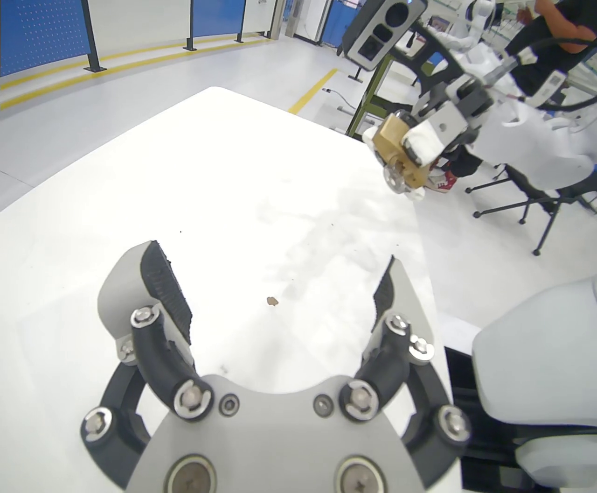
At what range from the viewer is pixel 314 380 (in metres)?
0.226

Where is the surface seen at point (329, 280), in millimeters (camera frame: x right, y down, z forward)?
(66, 44, 311)

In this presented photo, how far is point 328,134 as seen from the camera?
60.8 centimetres

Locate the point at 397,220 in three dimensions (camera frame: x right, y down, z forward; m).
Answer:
(0.231, -0.057, 0.443)

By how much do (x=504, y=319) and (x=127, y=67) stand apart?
9.933 feet

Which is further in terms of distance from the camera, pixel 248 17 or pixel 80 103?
pixel 248 17

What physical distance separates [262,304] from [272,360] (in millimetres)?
62

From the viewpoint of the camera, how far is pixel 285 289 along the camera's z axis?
28.4cm

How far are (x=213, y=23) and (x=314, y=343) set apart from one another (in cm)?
432.8

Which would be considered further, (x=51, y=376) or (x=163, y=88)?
(x=163, y=88)

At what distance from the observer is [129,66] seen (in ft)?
6.459

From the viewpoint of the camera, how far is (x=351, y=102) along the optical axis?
10.212ft

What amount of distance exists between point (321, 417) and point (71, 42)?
2.775 meters

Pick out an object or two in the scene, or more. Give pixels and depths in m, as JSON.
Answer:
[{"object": "lock", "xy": [389, 135], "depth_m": 0.137}]

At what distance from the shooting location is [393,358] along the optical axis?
72 mm

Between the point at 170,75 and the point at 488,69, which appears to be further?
the point at 170,75

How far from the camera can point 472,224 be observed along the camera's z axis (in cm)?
189.4

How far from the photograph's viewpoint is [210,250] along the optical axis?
0.288 metres
